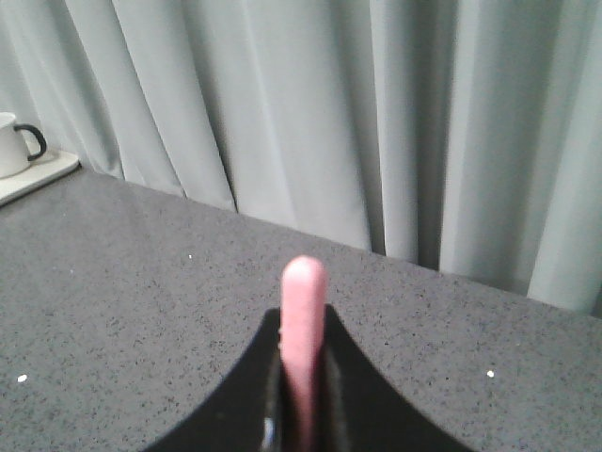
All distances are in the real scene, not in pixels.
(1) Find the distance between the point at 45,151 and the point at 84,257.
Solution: 37 centimetres
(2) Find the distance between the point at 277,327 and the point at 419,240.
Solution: 43 centimetres
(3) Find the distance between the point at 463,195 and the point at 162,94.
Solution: 36 centimetres
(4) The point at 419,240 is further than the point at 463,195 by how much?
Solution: 8 centimetres
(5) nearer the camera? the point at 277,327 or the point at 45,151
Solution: The point at 277,327
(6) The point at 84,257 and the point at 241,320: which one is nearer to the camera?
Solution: The point at 241,320
